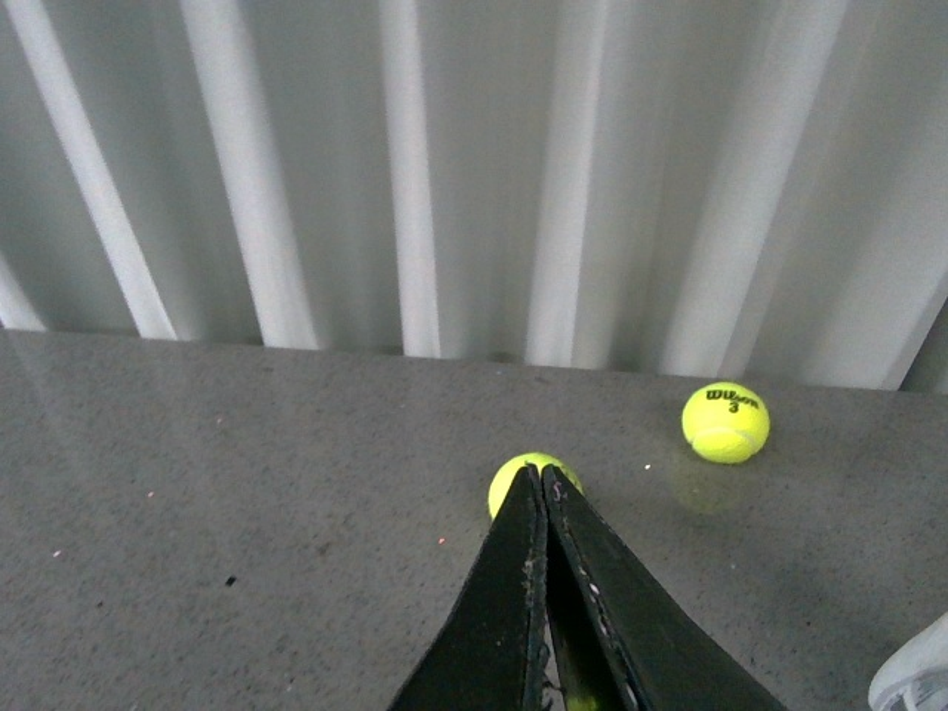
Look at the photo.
**Question:** Measure the width of the ball located at <726, 418> from the image. Tell me briefly.
**Answer:** About 6.9 cm, judging by the image.

**Question:** Camera-to-ball located at <726, 418> range? Tell me briefly.
**Answer:** About 47.9 cm.

